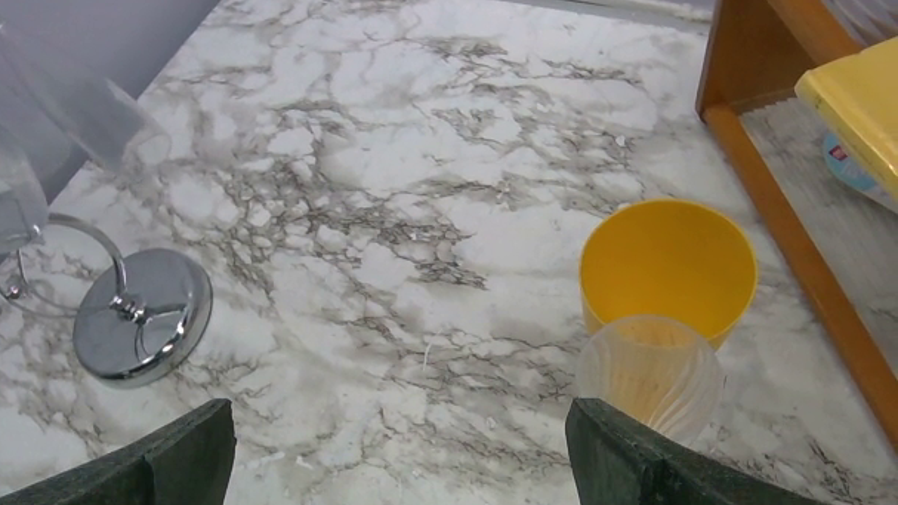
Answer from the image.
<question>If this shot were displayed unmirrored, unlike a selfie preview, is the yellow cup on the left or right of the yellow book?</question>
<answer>left</answer>
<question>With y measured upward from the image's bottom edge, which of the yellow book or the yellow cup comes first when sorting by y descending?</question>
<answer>the yellow book</answer>
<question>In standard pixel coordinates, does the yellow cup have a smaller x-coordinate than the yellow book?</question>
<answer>yes</answer>
